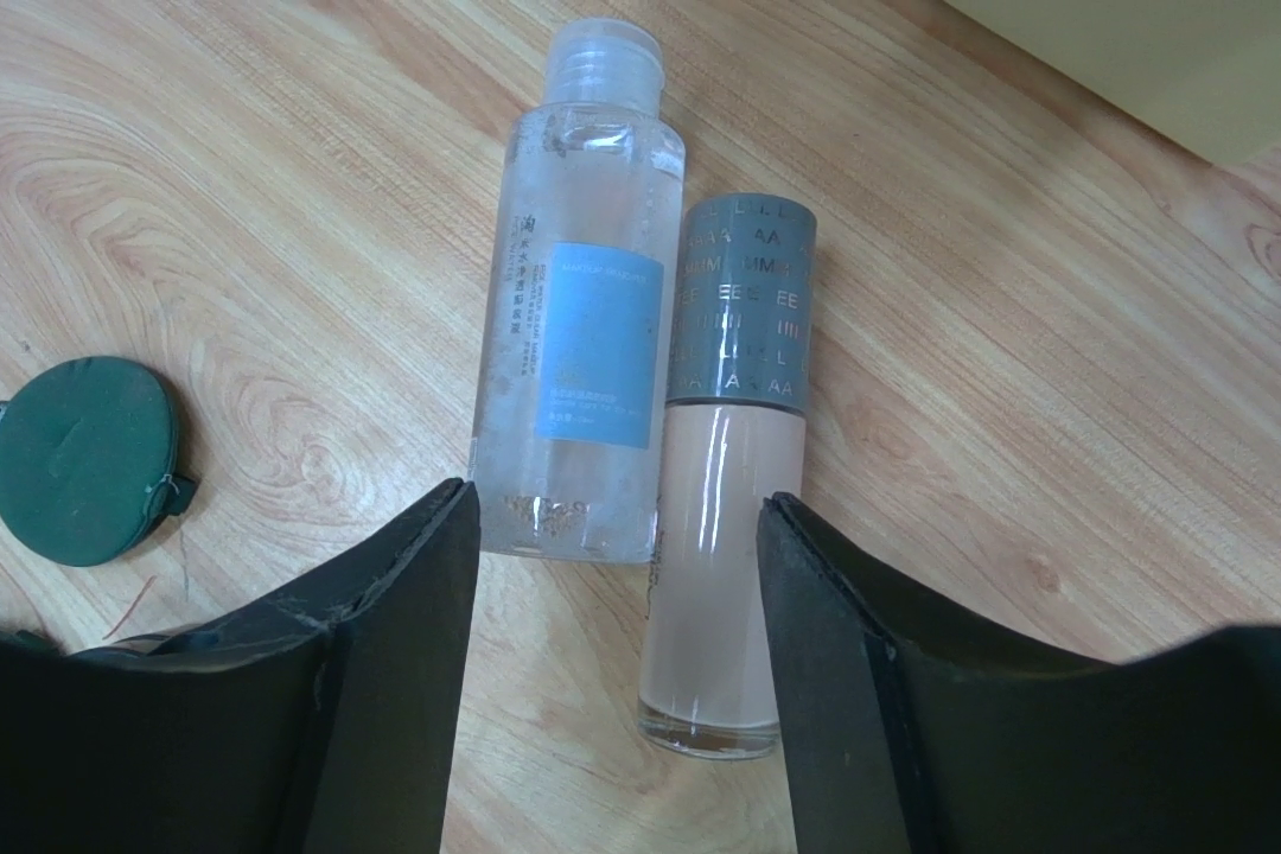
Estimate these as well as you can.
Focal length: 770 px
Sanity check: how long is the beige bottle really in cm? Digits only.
11.6
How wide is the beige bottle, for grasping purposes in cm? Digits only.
3.0
